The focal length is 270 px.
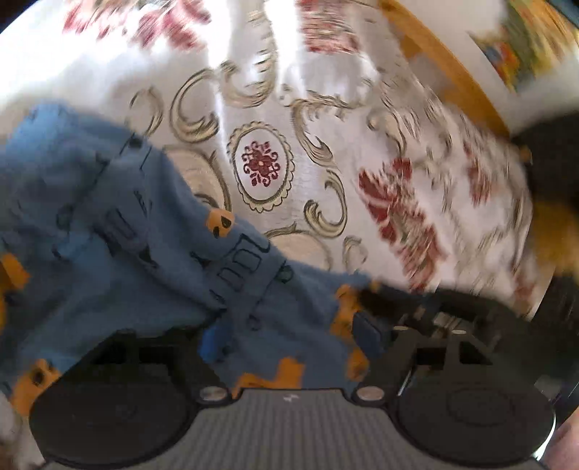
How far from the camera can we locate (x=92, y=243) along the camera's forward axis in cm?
9.8

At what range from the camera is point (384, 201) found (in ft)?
0.982

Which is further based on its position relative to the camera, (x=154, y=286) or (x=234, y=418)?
(x=154, y=286)

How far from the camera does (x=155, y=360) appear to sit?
0.072 metres

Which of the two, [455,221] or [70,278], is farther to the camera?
[455,221]

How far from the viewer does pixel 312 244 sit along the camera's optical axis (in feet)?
0.704

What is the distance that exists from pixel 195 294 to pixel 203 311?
0.037 ft

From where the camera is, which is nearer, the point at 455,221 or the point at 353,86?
the point at 353,86

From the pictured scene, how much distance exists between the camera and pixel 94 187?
0.089 meters

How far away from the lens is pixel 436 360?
7.4 cm

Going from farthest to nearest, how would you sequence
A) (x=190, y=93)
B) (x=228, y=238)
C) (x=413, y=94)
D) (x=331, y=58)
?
1. (x=413, y=94)
2. (x=331, y=58)
3. (x=190, y=93)
4. (x=228, y=238)

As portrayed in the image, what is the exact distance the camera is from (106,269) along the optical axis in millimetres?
104

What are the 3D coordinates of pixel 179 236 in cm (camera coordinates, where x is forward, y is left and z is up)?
(12.8, 5.7, 0.7)

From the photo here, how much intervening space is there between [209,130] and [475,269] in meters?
0.435

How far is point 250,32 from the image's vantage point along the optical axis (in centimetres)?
20.4

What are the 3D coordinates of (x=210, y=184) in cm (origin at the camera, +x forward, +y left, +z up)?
(16.5, 5.3, 4.3)

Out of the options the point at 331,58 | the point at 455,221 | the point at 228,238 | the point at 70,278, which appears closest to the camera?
the point at 70,278

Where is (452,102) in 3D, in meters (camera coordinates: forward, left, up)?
(0.532, -0.419, 0.390)

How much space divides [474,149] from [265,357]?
60.8cm

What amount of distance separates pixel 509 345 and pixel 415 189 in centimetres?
26.8

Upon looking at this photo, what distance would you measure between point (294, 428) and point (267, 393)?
13 mm

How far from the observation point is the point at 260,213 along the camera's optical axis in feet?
0.641

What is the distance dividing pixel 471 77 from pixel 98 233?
78.1cm
